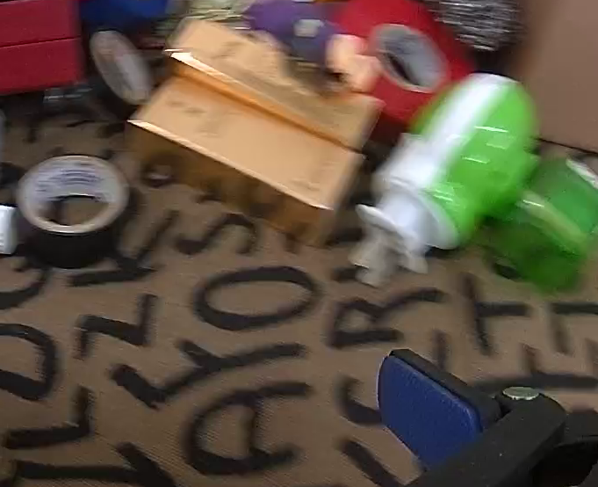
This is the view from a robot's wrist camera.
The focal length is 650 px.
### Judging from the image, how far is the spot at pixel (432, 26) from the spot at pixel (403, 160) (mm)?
99 mm

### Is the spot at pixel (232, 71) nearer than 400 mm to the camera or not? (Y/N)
Y

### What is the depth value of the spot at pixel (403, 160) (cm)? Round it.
23 cm

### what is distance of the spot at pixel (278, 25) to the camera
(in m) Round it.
0.25 m

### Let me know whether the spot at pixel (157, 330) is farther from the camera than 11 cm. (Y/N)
Y

